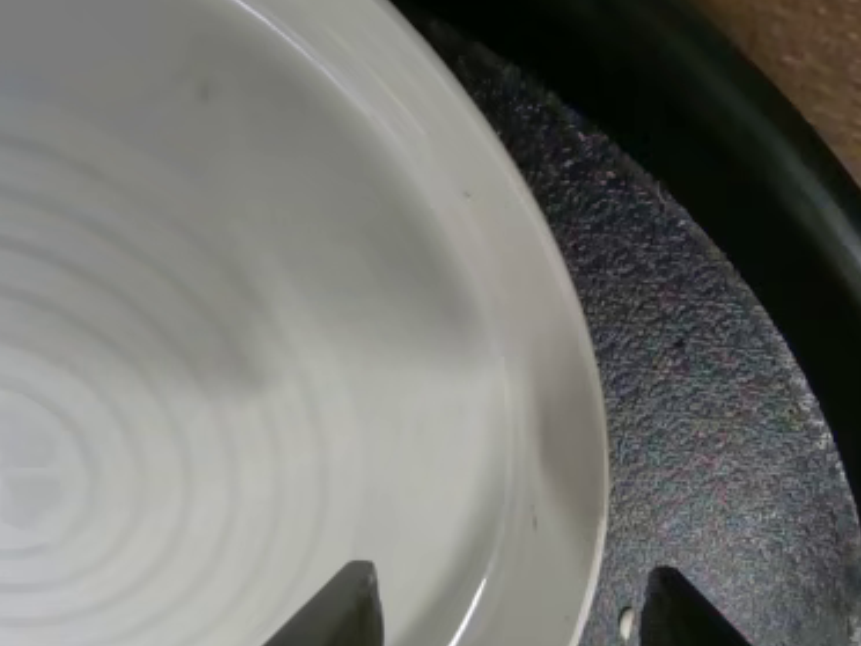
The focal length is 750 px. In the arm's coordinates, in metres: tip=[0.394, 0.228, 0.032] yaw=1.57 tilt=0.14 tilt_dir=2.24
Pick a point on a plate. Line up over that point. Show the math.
Plate: at (112, 329)
Where the gripper would land: (479, 485)
Error right in the picture ≈ -0.054 m
Error up in the picture ≈ 0.026 m
Picture right, in the arm's axes = (cos(yaw), sin(yaw)) = (cos(1.57), sin(1.57)) = (0.001, 1.000)
Picture up, in the arm's axes = (-sin(yaw), cos(yaw)) = (-1.000, 0.001)
Move = error right · picture right + error up · picture up = -0.054 · (0.001, 1.000) + 0.026 · (-1.000, 0.001) = (-0.026, -0.054) m
Target = tip + move = (0.394, 0.228) + (-0.026, -0.054) = (0.368, 0.174) m
Length of the move = √((-0.026)² + (-0.054)²) = 0.060 m
Lined up before moving (within 0.02 m)? 0.060 ≥ 0.02, so no
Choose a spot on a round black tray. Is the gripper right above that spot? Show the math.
Round black tray: at (781, 376)
Where the gripper would land: (479, 485)
Error right in the picture ≈ 0.052 m
Error up in the picture ≈ 0.014 m
Picture right, in the arm's axes = (cos(yaw), sin(yaw)) = (cos(1.57), sin(1.57)) = (0.001, 1.000)
Picture up, in the arm's axes = (-sin(yaw), cos(yaw)) = (-1.000, 0.001)
Move = error right · picture right + error up · picture up = 0.052 · (0.001, 1.000) + 0.014 · (-1.000, 0.001) = (-0.014, 0.052) m
Target = tip + move = (0.394, 0.228) + (-0.014, 0.052) = (0.380, 0.280) m
Length of the move = √((-0.014)² + 0.052²) = 0.054 m
Lined up (within 0.02 m)? 0.054 ≥ 0.02, so no
